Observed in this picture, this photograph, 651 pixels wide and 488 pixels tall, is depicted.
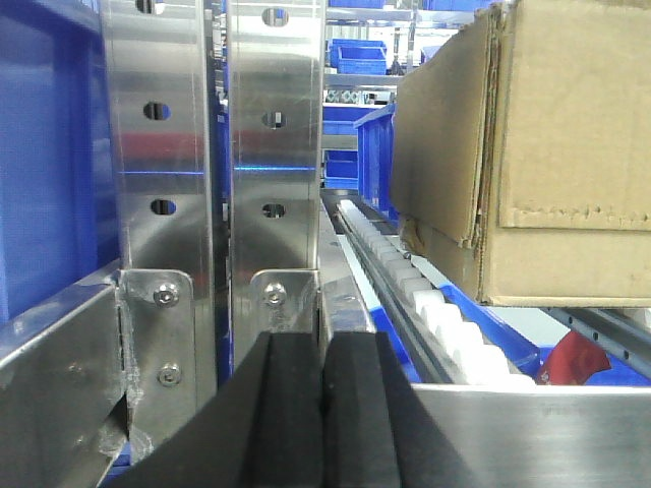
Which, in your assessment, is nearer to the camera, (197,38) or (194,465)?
(194,465)

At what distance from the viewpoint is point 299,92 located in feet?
0.81

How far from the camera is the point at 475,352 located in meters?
0.33

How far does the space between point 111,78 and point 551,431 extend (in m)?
0.23

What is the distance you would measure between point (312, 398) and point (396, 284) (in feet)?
1.37

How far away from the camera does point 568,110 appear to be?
11.71 inches

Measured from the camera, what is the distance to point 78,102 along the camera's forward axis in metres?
0.30

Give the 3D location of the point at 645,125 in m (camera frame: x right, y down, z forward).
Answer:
(0.204, -0.059, 0.310)

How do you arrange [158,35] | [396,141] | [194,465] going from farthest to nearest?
[396,141] → [158,35] → [194,465]

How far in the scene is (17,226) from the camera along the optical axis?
0.847ft

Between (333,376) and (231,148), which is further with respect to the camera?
(231,148)

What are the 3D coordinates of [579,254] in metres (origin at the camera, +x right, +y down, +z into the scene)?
(0.168, 0.021, 0.318)

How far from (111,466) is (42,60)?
0.780 feet

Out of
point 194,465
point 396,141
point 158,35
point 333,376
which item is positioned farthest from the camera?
point 396,141

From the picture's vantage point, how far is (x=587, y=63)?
29.3 centimetres

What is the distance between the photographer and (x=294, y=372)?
0.321 ft

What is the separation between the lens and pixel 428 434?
78mm

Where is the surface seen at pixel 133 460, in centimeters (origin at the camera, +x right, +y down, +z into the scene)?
(-10.9, 14.5, 30.6)

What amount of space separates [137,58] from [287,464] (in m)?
0.21

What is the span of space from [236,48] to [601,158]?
22.5 centimetres

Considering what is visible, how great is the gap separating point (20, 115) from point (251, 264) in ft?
0.46

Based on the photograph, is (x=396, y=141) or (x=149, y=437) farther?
(x=396, y=141)

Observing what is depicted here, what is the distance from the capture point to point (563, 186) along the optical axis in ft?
1.00
